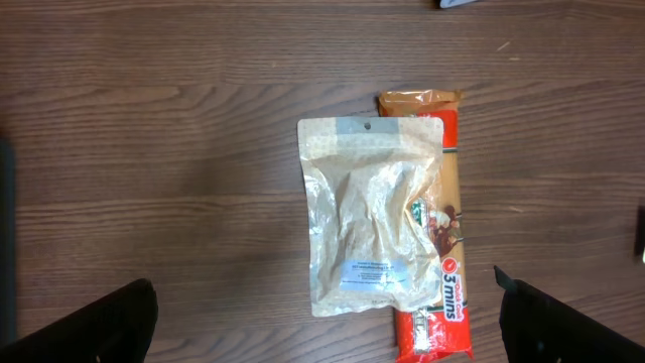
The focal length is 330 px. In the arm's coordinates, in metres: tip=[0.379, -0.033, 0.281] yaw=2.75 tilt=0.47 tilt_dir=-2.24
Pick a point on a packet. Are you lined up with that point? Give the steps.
Packet: at (370, 156)
Going straight down, the gripper lands at: (290, 209)
Gap right in the picture: about 0.091 m
Gap up in the picture: about 0.061 m
Picture right, in the arm's axes = (cos(yaw), sin(yaw)) = (cos(2.75), sin(2.75)) = (-0.924, 0.382)
Picture up, in the arm's axes = (-sin(yaw), cos(yaw)) = (-0.382, -0.924)
Move = gap right * picture right + gap up * picture up = 0.091 * (-0.924, 0.382) + 0.061 * (-0.382, -0.924) = (-0.107, -0.022) m
Goal = tip + move = (0.379, -0.033) + (-0.107, -0.022) = (0.272, -0.055) m
Distance to move = sqrt((-0.107)^2 + (-0.022)^2) = 0.109 m
Lined up (within 0.02 m)? 0.109 >= 0.02, so no
